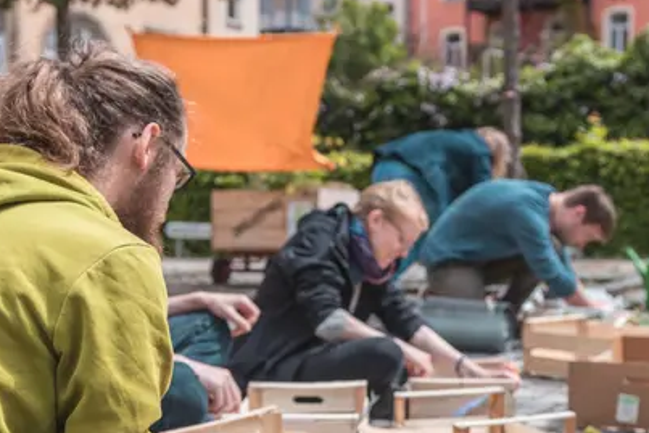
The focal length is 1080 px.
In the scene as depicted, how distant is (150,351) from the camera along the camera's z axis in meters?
1.47

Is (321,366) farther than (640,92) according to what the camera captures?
No

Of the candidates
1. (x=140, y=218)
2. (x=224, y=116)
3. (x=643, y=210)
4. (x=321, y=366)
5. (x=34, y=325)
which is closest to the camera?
(x=34, y=325)

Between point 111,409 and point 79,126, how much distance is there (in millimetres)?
455

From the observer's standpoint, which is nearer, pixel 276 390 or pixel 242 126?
pixel 276 390

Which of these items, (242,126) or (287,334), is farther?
(242,126)

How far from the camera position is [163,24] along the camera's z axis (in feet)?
33.7

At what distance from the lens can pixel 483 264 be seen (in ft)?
21.7

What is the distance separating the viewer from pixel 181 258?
14.1 meters

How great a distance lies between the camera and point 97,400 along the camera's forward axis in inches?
55.9

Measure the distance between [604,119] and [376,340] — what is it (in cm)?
1307

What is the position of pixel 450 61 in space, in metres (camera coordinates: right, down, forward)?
(1.61, -1.98, 13.90)

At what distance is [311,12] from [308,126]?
2.97 feet

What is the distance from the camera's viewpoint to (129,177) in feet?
5.67

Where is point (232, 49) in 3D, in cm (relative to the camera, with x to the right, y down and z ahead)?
(-71, -130, 846)

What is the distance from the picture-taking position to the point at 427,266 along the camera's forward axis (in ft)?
21.9

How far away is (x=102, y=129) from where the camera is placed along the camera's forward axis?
168cm

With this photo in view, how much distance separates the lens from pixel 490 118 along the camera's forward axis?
15.6m

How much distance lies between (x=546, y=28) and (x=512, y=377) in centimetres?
1104

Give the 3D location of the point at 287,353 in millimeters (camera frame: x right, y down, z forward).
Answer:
(-144, 533, 4197)

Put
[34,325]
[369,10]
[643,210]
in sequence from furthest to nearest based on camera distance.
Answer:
[369,10] > [643,210] > [34,325]

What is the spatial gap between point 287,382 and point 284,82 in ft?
15.7

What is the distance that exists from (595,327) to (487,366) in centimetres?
156
